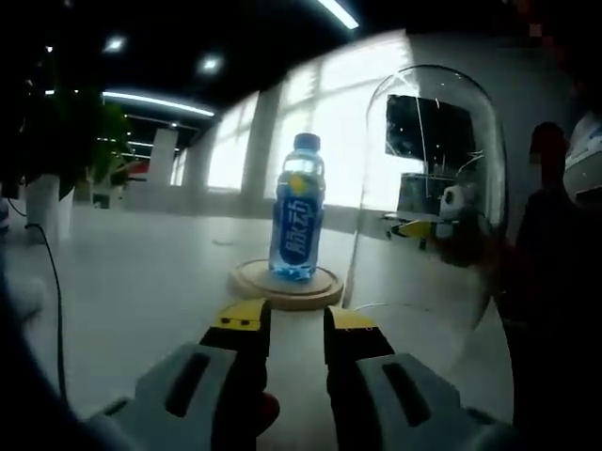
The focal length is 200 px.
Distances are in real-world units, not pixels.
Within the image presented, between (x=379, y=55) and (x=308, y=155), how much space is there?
1.950 m

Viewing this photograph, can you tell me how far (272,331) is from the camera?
0.171 m

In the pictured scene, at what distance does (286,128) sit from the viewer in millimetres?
2119

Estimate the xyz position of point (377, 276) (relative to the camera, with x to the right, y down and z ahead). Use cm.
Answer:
(15.2, 12.1, 39.0)

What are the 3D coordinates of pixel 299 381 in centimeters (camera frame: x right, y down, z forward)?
(-0.4, 11.6, 10.7)

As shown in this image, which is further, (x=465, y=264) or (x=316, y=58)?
(x=316, y=58)

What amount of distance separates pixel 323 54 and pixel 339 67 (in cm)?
42.4

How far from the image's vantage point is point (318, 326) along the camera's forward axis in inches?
7.52

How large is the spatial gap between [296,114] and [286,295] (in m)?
2.200

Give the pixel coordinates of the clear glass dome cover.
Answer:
(428, 188)

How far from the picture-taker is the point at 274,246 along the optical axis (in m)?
0.276

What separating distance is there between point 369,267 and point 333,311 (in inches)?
15.35

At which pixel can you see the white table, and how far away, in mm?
(141, 273), 216 mm

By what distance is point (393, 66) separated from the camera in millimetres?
1236

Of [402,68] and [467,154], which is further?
[402,68]

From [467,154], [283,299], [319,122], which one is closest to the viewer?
[283,299]

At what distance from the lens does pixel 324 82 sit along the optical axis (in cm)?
176.2

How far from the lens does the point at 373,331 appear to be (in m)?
0.081

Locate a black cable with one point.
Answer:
(57,290)

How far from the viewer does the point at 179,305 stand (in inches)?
6.86

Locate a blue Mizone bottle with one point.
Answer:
[298, 220]
